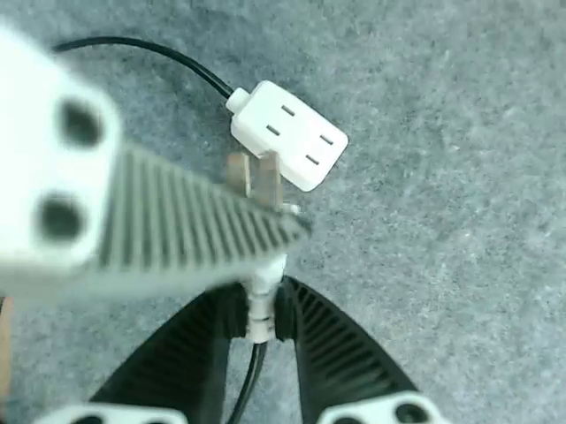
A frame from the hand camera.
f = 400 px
### So how far away from us is the surface at [357, 172] in this picture?
20.1 centimeters.

### Which one is more in the foreground, the surface at [424, 265] or the surface at [195, 236]?
The surface at [195, 236].

### What is the distance between the surface at [195, 236] and the surface at [424, 265], measured point to point?
16.6 centimeters.

### is the surface at [383, 72] closer than 40 centimeters to the camera
Yes.

### Depth to the surface at [550, 71], please.
20.6 centimeters.

### What depth would a depth sensor at the camera report for the surface at [16, 305]?
19.2 centimeters.

### Estimate the camera's range to the surface at [472, 76].
20.3 centimeters.

